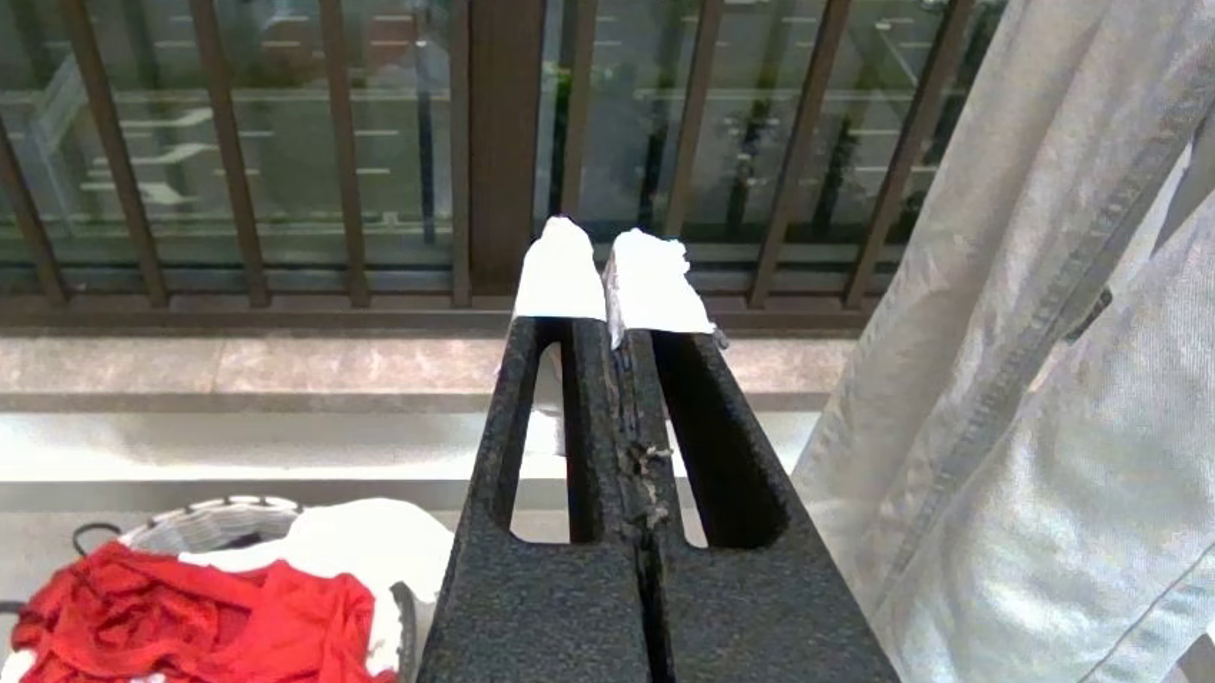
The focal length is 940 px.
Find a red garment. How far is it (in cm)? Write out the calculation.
Position in the image: (196, 673)
Edge pixels: (34, 662), (363, 665)
Size in the image = √((363 - 34)² + (665 - 662)²) = 329 px
Physical size ≈ 29.1 cm
Distance from the camera = focal length · physical size / size in the image = 940 · 29.1 / 329 = 83.1 cm
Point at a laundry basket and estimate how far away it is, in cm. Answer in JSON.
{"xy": [228, 523], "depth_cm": 97.7}
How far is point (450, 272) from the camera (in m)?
1.210
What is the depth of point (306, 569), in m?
0.891
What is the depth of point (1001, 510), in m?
0.423
